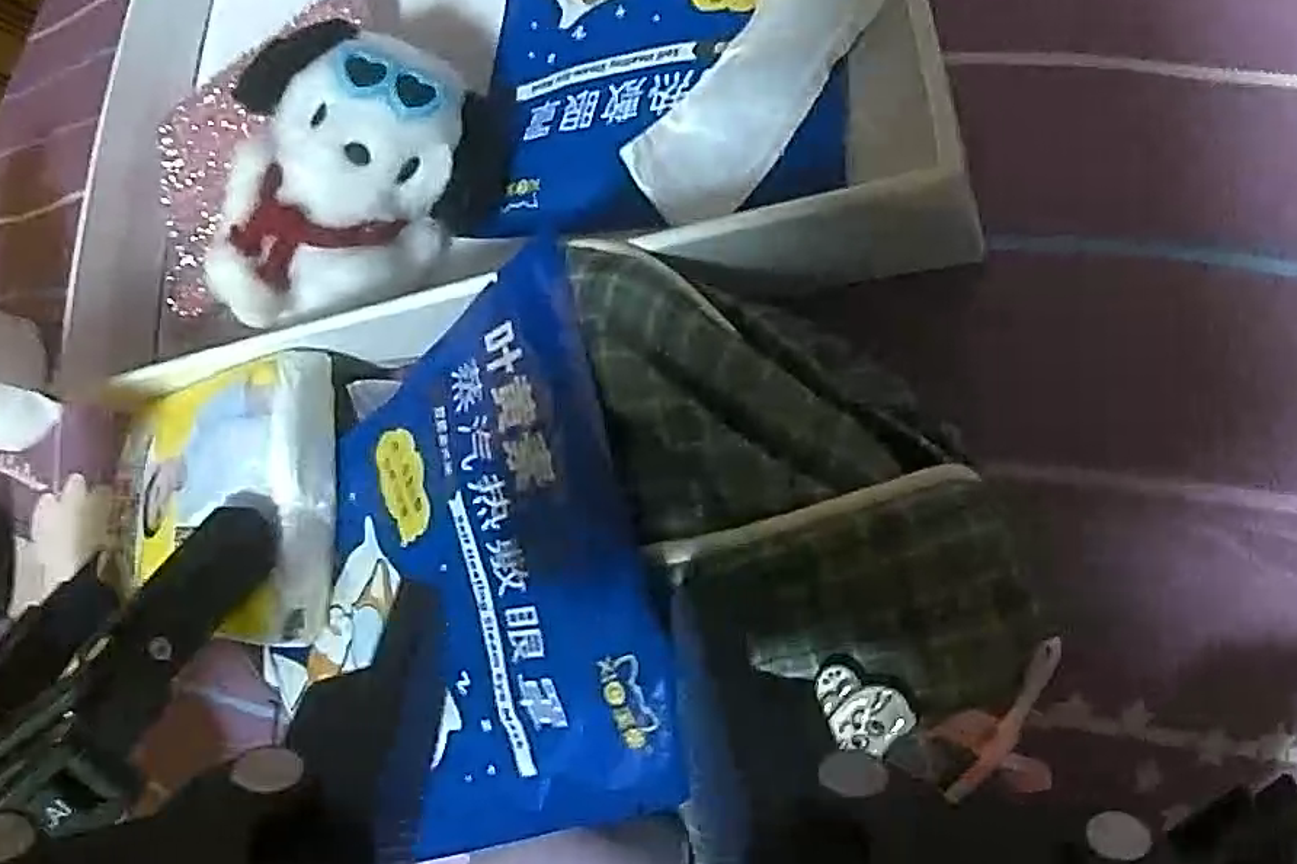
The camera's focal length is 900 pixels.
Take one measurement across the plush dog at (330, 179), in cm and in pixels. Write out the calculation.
Physical span ≈ 6.4 cm
Edge pixels: (234, 163), (488, 207)
Apparent span = √((488 − 234)² + (207 − 163)²) = 258 px
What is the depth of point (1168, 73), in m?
0.142
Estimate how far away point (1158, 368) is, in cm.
13.6
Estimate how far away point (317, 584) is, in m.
0.197
